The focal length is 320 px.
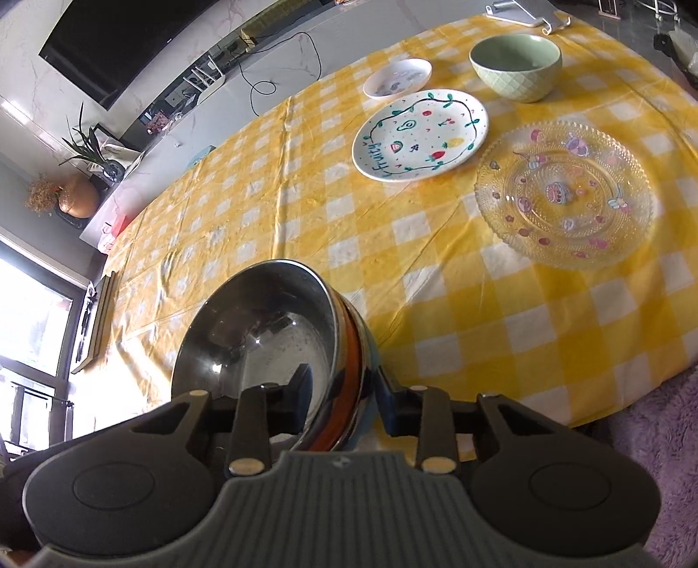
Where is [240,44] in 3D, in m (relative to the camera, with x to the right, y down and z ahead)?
(-0.522, -1.263, 1.240)

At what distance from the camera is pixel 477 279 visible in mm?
210

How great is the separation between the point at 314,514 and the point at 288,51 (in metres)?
1.572

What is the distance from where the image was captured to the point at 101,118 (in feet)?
4.472

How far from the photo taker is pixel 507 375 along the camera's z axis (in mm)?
174

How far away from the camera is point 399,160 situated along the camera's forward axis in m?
0.286

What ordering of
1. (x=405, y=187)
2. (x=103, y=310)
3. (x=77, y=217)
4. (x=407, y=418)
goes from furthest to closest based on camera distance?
(x=77, y=217)
(x=103, y=310)
(x=405, y=187)
(x=407, y=418)

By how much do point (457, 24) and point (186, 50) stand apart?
5.017ft

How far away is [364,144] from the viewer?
0.315 metres

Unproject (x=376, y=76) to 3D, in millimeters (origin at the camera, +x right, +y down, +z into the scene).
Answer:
(45, -294, 370)

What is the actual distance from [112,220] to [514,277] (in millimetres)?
2343

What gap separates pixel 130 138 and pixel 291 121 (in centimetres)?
186.9

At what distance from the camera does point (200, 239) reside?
426 mm

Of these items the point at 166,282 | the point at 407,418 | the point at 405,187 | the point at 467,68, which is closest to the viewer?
the point at 407,418

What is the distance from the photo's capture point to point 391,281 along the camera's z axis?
0.800 ft

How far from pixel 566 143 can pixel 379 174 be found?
172mm

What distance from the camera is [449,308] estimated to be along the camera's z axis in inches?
8.34

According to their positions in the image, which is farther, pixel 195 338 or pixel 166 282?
pixel 166 282

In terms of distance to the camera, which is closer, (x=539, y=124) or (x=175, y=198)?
(x=539, y=124)

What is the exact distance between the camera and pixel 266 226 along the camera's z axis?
0.355m

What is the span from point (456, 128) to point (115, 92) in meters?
1.900

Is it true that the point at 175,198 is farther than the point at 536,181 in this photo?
Yes

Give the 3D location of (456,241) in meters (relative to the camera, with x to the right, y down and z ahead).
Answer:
(0.083, -0.039, 0.229)
